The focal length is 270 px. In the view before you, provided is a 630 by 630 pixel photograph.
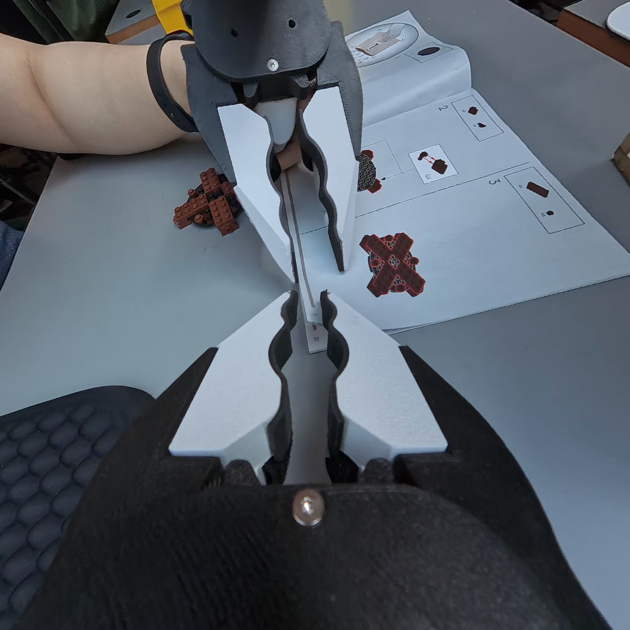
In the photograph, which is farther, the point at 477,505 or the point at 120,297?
the point at 120,297

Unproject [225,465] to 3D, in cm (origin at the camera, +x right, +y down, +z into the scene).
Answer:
(-2.1, 3.5, 6.2)

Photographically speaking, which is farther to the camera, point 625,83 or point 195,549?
point 625,83

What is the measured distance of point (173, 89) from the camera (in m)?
0.239

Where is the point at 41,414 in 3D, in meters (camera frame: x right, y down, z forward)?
(-0.171, 0.063, 0.169)

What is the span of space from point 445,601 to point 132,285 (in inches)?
10.54

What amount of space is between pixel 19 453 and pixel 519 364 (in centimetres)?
28.4

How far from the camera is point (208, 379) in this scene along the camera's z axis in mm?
82

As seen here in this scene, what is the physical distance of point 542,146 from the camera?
191 mm

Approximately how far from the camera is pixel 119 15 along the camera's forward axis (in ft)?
2.044

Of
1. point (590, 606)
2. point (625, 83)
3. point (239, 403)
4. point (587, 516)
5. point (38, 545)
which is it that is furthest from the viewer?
point (625, 83)

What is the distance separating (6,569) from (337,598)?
0.199 m

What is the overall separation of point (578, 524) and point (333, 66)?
0.802 ft

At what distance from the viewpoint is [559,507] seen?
0.110 metres

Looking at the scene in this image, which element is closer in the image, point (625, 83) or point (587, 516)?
point (587, 516)

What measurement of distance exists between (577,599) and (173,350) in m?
0.206

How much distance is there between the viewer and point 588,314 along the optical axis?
13.8 centimetres

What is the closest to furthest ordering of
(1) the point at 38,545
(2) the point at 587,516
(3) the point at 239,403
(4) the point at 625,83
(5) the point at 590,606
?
1. (5) the point at 590,606
2. (3) the point at 239,403
3. (2) the point at 587,516
4. (1) the point at 38,545
5. (4) the point at 625,83

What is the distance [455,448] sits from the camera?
0.209ft

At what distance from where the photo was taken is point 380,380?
3.22 inches

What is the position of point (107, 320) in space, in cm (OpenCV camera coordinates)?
(-16.9, 0.5, 22.0)

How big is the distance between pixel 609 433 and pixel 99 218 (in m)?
0.424

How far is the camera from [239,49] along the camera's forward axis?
14.3 cm
